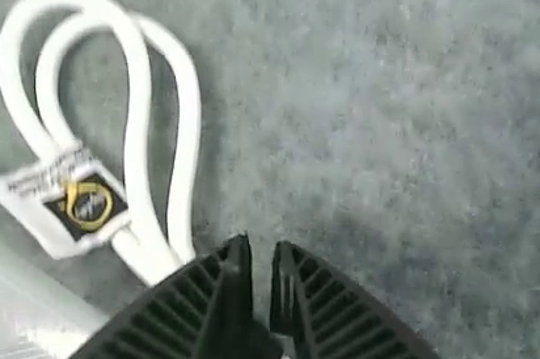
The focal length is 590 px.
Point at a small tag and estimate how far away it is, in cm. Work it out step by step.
Pixel: (68, 199)
Opposite edges: (32, 164), (107, 240)
Apparent size = √((107 − 32)² + (240 − 164)²) = 107 px
Physical size ≈ 2.8 cm
Distance = focal length × physical size / apparent size = 590 × 2.8 / 107 = 15.4 cm
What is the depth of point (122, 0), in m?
0.172
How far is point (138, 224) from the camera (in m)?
0.151
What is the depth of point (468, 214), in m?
0.160
